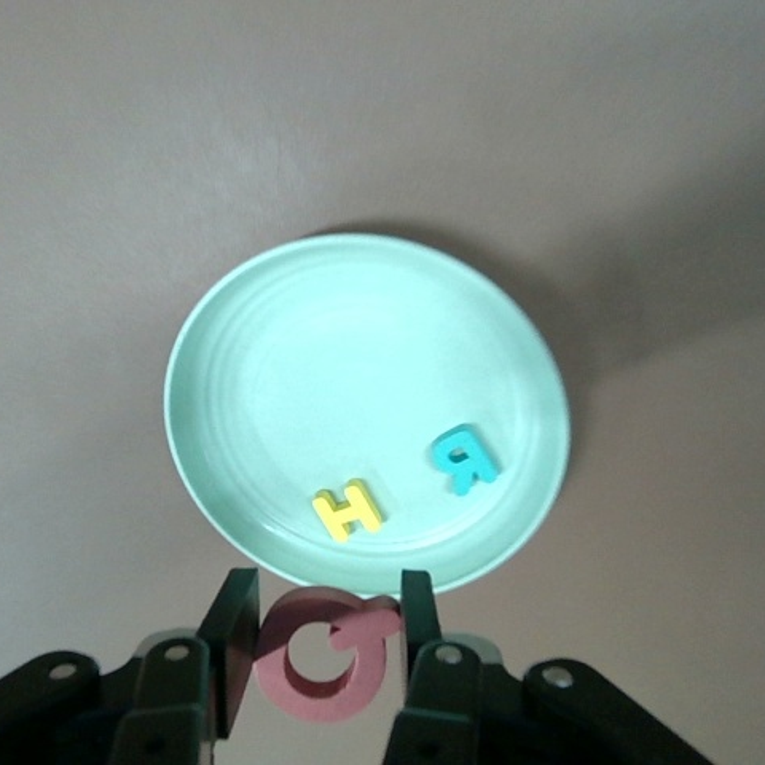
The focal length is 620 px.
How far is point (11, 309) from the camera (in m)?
0.336
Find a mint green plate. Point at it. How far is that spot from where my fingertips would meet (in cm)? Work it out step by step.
Where the fingertips would meet: at (328, 622), depth ~ 16.4 cm
Mint green plate: at (341, 349), depth ~ 31.2 cm
Forward = object depth - fingertip depth = 31.2 - 16.4 = 14.8 cm
Right of the fingertips ~ -0.2 cm
Down from the fingertips ~ -8.2 cm
Straight-line distance = sqrt(forward**2 + right**2 + down**2) = sqrt(14.8**2 + (-0.2)**2 + (-8.2)**2) = 16.9 cm
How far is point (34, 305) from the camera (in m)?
0.333
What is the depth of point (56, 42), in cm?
27.8
